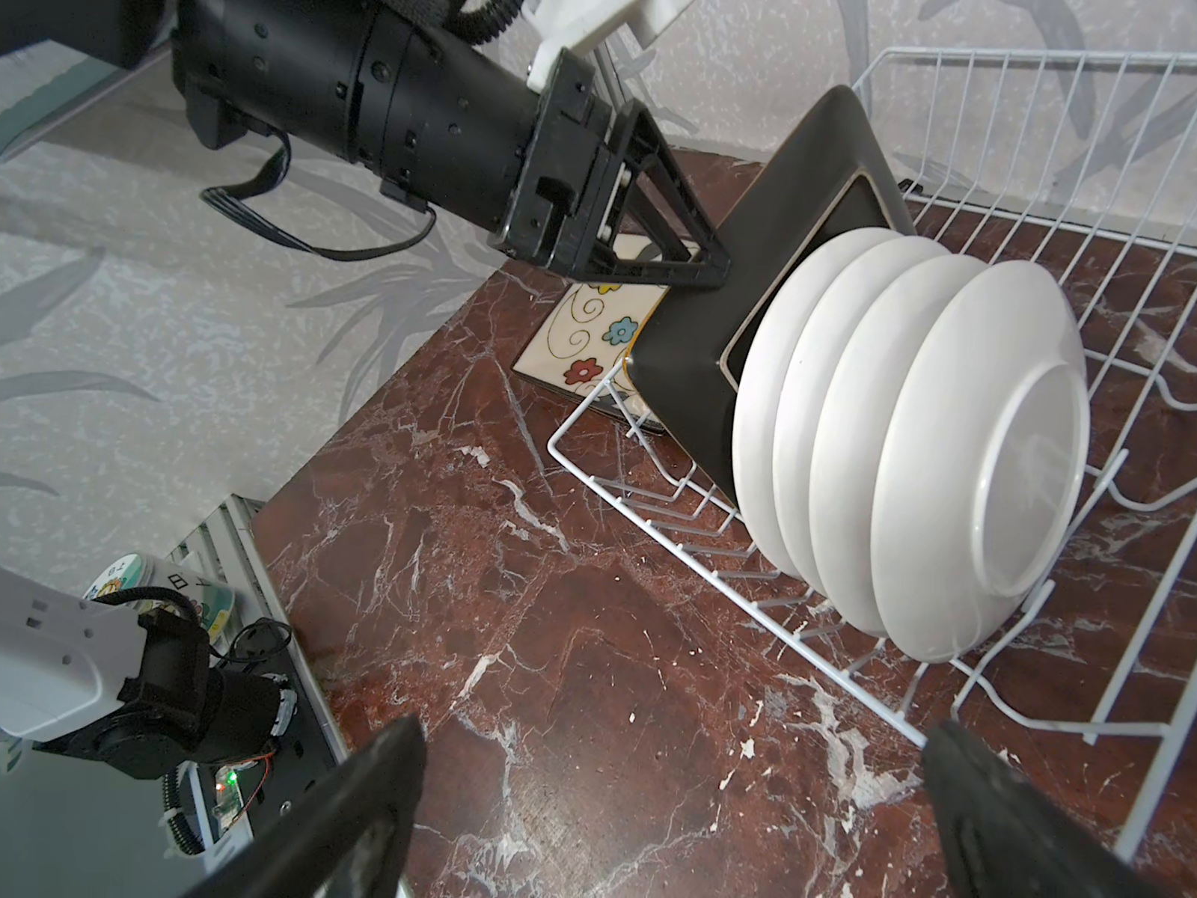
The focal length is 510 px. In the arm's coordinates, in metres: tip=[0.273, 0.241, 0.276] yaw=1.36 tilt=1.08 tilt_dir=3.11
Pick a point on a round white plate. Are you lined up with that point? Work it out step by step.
Round white plate: pixel (986, 441)
Spot straight below the gripper: (803, 789)
Error right in the picture ≈ 0.110 m
Error up in the picture ≈ 0.112 m
Picture right, in the arm's axes = (cos(yaw), sin(yaw)) = (cos(1.36), sin(1.36)) = (0.209, 0.978)
Picture up, in the arm's axes = (-sin(yaw), cos(yaw)) = (-0.978, 0.209)
Move = error right × picture right + error up × picture up = 0.110 × (0.209, 0.978) + 0.112 × (-0.978, 0.209) = (-0.087, 0.131) m
Target = tip + move = (0.273, 0.241) + (-0.087, 0.131) = (0.186, 0.372) m
Length of the move = √((-0.087)² + 0.131²) = 0.157 m
Lined up (within 0.02 m)? 0.157 ≥ 0.02, so no
